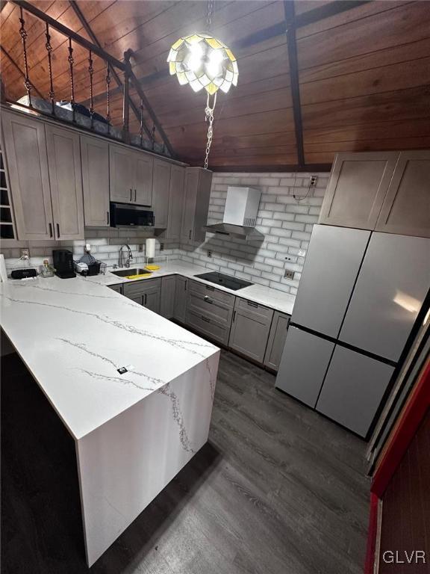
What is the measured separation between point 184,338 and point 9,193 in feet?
6.65

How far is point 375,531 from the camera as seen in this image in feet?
4.63

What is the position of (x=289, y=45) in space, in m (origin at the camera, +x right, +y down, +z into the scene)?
(0.55, -1.80, 1.70)

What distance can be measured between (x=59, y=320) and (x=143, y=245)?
6.94 feet

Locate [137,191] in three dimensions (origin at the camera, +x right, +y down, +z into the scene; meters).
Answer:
(-1.00, -1.23, 2.94)

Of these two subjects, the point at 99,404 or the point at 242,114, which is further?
the point at 242,114

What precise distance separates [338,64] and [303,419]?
9.78 ft

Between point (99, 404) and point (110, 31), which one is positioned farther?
point (110, 31)

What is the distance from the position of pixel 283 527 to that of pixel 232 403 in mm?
987

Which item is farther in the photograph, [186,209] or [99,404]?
[186,209]

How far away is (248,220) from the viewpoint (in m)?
3.02

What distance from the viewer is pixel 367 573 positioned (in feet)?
4.10

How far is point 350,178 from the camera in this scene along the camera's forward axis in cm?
187

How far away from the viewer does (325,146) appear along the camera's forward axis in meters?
2.29

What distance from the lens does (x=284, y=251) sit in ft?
9.84

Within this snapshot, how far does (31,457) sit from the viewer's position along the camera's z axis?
1.64 metres

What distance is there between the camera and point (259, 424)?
2.11 m

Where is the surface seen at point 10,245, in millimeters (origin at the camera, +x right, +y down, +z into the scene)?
(-2087, -422, 2318)

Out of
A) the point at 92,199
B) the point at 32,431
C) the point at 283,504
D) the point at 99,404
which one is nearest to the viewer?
the point at 99,404

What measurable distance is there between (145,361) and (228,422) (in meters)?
1.24

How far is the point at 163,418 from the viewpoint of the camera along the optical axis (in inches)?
50.0

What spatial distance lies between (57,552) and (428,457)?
80.0 inches

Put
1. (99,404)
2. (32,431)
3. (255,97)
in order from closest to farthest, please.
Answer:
(99,404)
(32,431)
(255,97)
